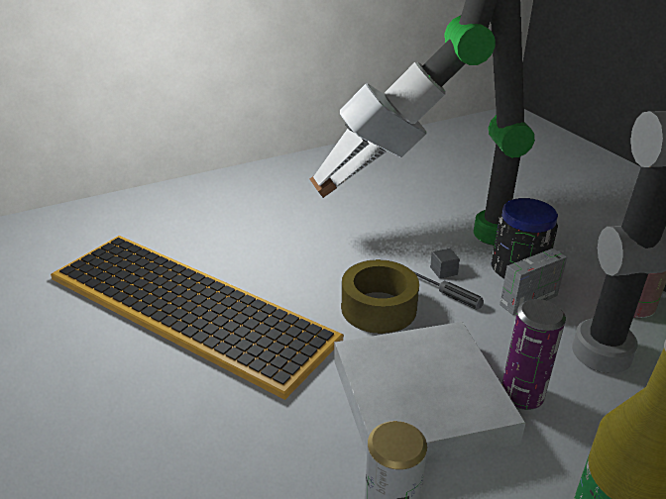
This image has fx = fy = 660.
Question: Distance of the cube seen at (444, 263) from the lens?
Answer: In this image, the depth of the cube seen at (444, 263) is roughly 98.7cm.

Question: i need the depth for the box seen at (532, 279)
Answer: The depth of the box seen at (532, 279) is 91.1cm.

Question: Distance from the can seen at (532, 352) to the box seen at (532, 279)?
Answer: As the crow flies, the box seen at (532, 279) to the can seen at (532, 352) is 20.4cm.

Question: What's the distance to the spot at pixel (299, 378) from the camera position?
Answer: Measured from the camera, the spot at pixel (299, 378) is 80.8cm away.

